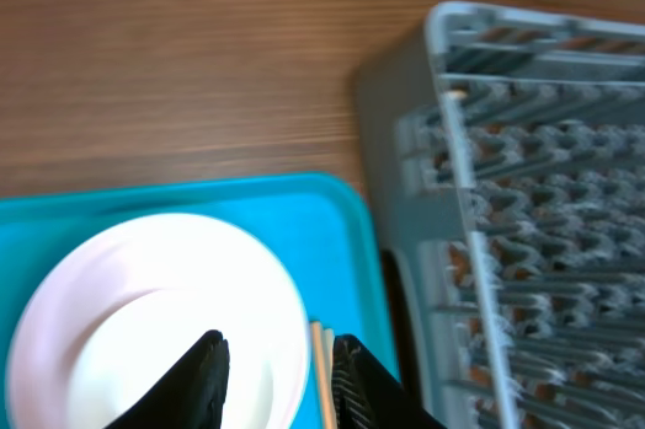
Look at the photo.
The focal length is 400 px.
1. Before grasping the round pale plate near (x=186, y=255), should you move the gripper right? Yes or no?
no
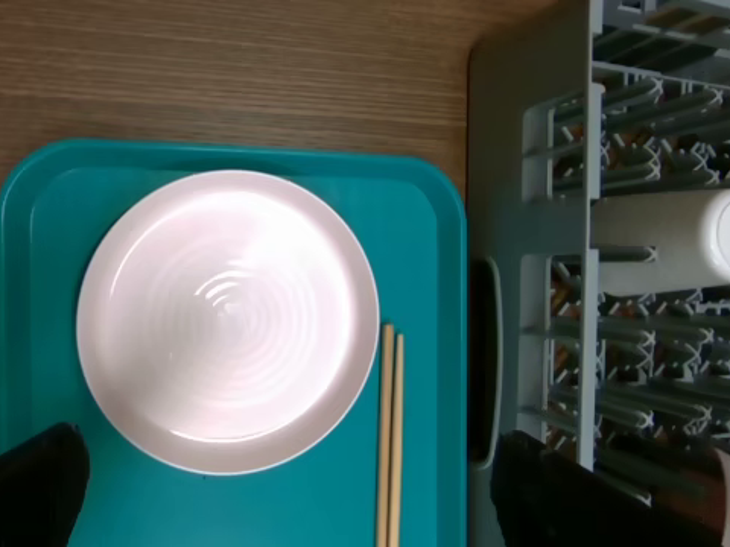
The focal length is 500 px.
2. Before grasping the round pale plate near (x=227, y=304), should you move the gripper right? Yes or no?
no
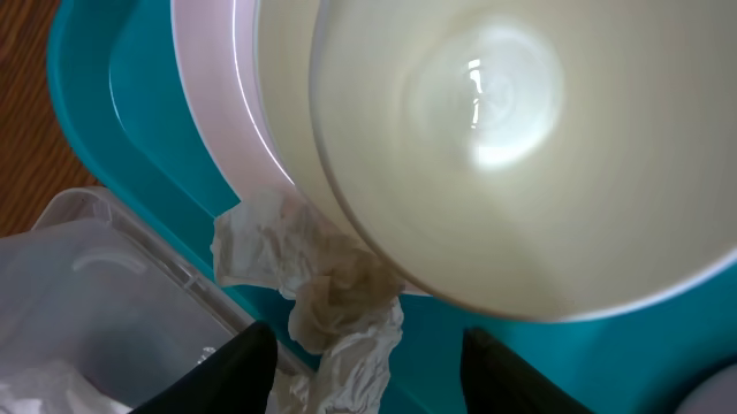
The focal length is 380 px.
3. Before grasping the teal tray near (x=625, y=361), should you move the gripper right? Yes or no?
yes
